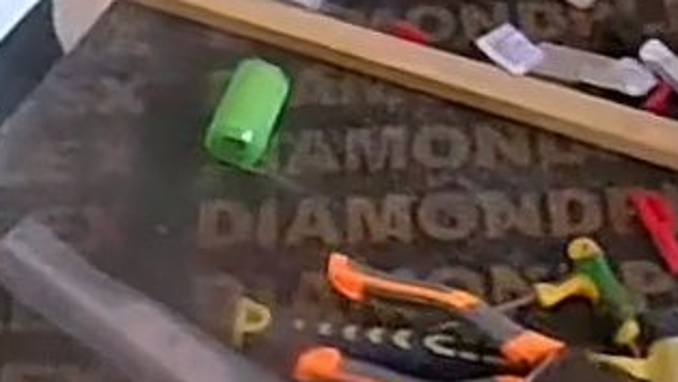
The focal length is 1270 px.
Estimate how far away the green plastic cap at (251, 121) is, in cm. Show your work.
Edge pixels: (268, 61), (227, 165)
Real size ≈ 7.2 cm
Size in the image = √((268 - 227)² + (165 - 61)²) = 112 px
Distance = focal length × real size / size in the image = 1270 × 7.2 / 112 = 81.6 cm
